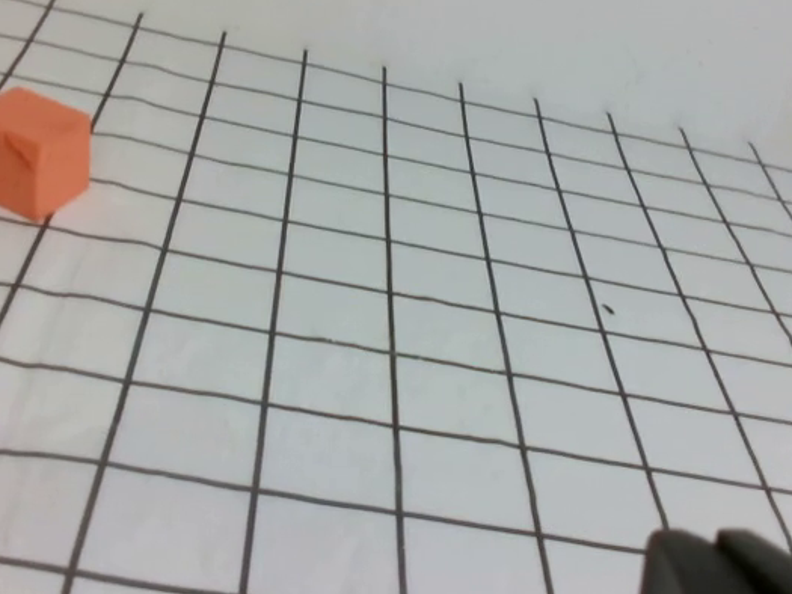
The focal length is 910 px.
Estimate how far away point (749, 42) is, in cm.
52.0
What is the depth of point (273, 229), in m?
0.38
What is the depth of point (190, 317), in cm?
33.3
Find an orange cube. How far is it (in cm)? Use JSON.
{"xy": [24, 142], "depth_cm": 33.1}
